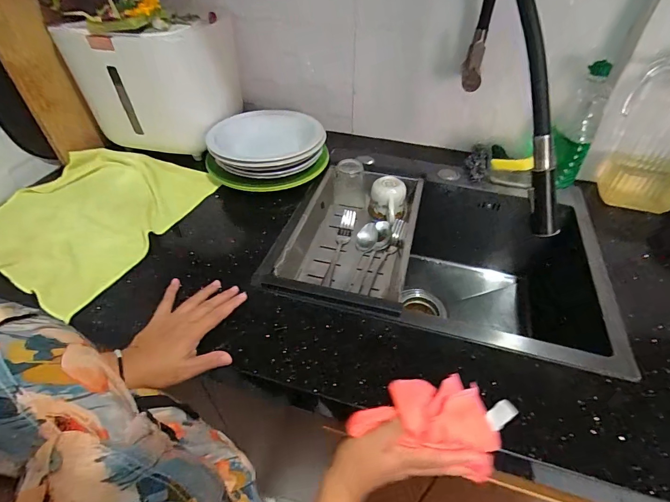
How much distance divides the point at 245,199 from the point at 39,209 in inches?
13.76

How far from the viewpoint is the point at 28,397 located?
0.227 m

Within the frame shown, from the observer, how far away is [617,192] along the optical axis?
651 mm

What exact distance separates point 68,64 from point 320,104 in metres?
0.470

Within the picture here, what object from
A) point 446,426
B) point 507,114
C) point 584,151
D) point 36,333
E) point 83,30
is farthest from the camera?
point 507,114

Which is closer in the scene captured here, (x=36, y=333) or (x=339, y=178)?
(x=36, y=333)

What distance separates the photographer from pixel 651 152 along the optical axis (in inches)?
23.65

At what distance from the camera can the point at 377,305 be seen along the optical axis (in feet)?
1.648

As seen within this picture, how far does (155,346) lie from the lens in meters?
0.446

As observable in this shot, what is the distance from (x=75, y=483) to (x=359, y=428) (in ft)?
0.869

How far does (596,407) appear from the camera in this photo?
406 mm

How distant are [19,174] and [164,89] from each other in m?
0.309

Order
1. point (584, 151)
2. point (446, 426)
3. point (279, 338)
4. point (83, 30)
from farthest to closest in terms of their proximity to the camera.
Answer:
point (584, 151), point (83, 30), point (279, 338), point (446, 426)

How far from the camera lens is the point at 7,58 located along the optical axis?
596 millimetres

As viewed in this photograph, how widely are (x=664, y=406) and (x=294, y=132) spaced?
71.4 cm

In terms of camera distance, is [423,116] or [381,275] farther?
[423,116]

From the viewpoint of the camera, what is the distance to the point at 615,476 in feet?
1.173

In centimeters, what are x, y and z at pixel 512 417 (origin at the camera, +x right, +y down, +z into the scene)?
(19.8, 18.4, 40.1)

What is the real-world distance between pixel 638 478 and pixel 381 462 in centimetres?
25.2

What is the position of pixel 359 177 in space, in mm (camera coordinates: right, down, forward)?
(48, -141, 686)

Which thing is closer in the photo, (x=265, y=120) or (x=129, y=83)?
(x=129, y=83)

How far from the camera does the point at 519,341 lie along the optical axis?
467 mm

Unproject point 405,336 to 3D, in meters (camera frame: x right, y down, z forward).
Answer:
(0.093, 0.111, 0.476)
